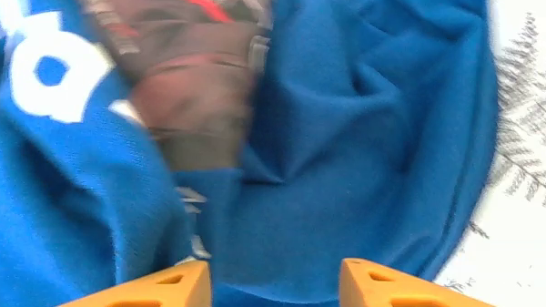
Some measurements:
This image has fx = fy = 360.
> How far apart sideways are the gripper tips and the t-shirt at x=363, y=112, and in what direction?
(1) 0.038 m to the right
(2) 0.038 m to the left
1
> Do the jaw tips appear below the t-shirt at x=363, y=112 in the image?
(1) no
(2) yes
2
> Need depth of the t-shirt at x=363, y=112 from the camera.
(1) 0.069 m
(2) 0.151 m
2
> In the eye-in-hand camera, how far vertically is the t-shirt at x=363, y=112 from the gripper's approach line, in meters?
0.018 m up.
